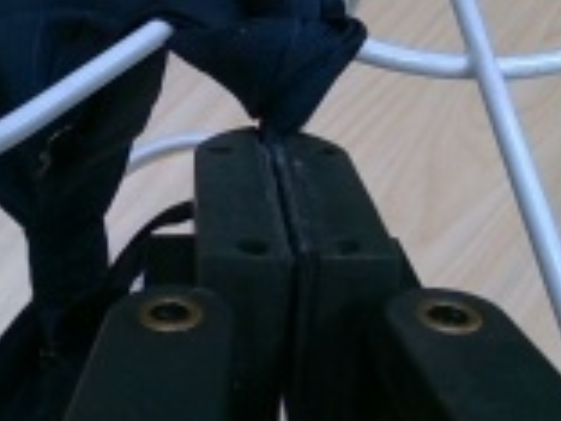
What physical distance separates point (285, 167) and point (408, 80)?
0.976 feet

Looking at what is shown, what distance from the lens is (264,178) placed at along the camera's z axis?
10.5 centimetres

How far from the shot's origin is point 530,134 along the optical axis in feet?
1.30

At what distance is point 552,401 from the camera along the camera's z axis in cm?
6.7

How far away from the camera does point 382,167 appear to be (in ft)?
1.20

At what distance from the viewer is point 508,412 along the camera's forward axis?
0.07m

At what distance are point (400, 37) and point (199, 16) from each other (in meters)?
0.31

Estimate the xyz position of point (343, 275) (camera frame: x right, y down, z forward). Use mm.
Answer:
(7, 7, 85)

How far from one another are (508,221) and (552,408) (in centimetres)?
31.3

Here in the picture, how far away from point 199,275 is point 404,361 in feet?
0.08

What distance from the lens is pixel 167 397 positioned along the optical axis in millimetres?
65

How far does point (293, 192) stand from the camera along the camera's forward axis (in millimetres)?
101

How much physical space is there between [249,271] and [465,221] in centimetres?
29.0

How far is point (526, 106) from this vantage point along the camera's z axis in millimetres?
407

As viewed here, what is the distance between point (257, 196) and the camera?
0.322ft

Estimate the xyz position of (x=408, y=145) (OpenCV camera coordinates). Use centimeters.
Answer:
(5.9, -3.1, 37.6)

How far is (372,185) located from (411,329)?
0.28 metres

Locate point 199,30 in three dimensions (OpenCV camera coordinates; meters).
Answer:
(-0.013, -0.028, 0.118)
